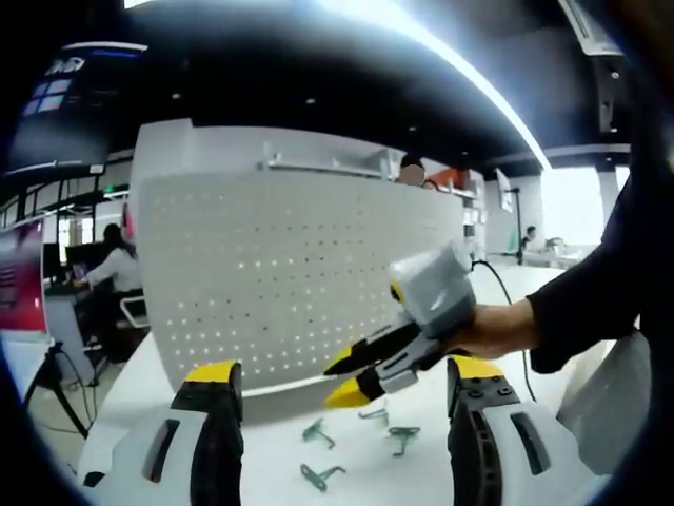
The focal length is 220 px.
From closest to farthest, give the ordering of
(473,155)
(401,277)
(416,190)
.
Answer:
(401,277), (416,190), (473,155)

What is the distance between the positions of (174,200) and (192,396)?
0.961ft

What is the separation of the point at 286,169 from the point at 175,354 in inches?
88.19

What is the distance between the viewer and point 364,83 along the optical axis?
1.950 meters

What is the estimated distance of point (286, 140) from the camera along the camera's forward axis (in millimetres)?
2643

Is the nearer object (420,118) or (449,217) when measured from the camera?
(449,217)

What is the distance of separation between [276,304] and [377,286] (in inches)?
7.60

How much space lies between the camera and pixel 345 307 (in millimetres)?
393

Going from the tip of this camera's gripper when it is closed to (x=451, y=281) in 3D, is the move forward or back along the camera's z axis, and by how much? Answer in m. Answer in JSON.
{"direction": "forward", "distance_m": 0.048}

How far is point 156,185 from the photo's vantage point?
23.0cm

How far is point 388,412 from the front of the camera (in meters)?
0.281

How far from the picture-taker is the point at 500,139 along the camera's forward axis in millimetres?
2876

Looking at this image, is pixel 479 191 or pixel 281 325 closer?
pixel 281 325

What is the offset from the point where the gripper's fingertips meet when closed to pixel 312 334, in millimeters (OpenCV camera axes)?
(-48, 81, 242)

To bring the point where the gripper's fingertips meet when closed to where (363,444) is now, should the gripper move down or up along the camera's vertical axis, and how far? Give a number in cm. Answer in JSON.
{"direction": "down", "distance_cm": 19.6}

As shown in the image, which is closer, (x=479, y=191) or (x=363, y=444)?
(x=363, y=444)

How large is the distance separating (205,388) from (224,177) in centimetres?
29.5

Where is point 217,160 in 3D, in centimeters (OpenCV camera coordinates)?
(-153.1, -119.6, 226.9)

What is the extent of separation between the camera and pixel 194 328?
0.274 meters

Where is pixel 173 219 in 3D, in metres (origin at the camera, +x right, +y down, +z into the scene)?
(-0.241, -0.054, 0.251)

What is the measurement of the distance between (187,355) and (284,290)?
19.9 cm

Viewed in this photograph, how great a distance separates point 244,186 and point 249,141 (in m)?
2.741

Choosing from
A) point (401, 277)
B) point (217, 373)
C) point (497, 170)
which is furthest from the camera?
point (497, 170)

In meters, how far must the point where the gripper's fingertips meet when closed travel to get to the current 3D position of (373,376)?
0.097

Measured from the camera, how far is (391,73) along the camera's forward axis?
1774mm

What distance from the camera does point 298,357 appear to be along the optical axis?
35.7 cm

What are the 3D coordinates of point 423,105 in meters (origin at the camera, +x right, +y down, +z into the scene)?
(1.086, -2.001, 2.312)
